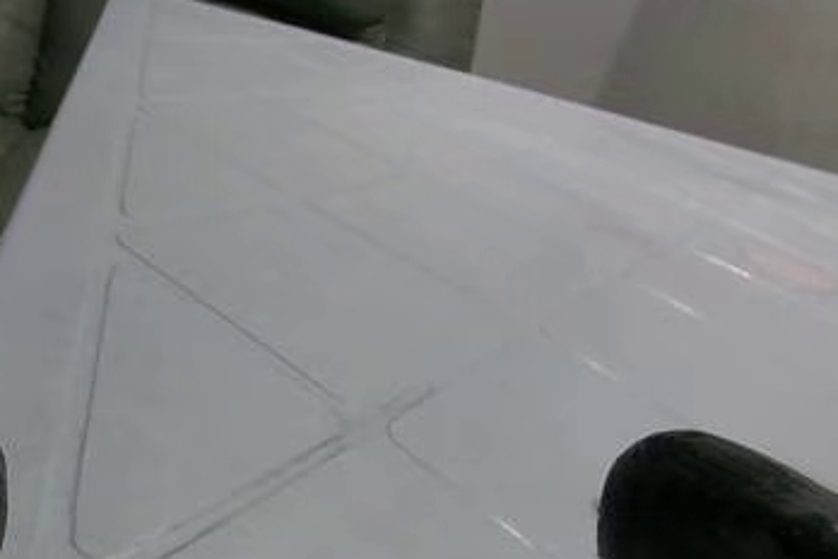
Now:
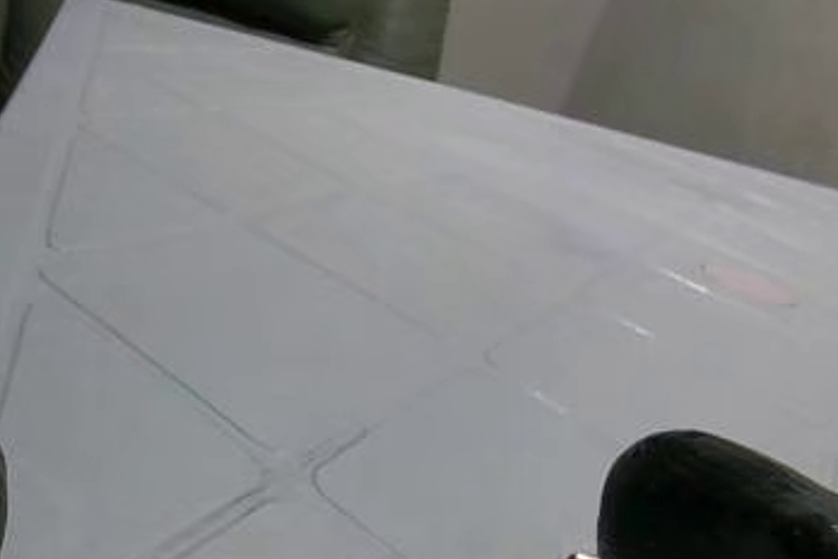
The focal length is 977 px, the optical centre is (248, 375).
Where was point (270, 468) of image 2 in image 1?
[347, 419]
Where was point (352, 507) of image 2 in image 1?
[425, 455]
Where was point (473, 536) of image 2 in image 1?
[538, 485]
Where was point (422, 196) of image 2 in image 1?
[469, 180]
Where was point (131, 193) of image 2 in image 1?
[194, 171]
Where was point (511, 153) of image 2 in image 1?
[551, 143]
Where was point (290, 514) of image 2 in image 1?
[369, 459]
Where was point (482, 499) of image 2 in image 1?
[545, 454]
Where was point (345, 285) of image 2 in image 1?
[402, 259]
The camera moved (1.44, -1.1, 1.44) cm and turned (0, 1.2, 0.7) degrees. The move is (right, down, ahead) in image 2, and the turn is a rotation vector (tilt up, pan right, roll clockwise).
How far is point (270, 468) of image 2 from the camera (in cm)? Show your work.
Match in image 1: (347, 419)
Lens distortion: small
Corrected for the turn = (347, 419) rotated by (0, -1.2, -0.7) degrees = (327, 418)
Disparity in x = 327 - 270 = 57 px
Pixels from centre = 327 - 248 = 79 px
Depth = (focal length * move right - pixels from centre * move ahead) / disparity = (977 * 1.44 - 79 * 1.44) / 57 = (1406.88 - 113.76) / 57 = 1293.12 / 57 = 22.7 cm
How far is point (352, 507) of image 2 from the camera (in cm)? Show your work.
Match in image 1: (425, 455)
Lens distortion: small
Corrected for the turn = (425, 455) rotated by (0, -1.2, -0.7) degrees = (405, 453)
Disparity in y = 453 - 507 = -54 px
Pixels from centre = 453 - 375 = 78 px
Depth = (focal length * move down - pixels from centre * move ahead) / disparity = (977 * (-1.1) - 78 * 1.44) / (-54) = (-1074.7 - 112.32) / (-54) = -1187.02 / (-54) = 22.0 cm
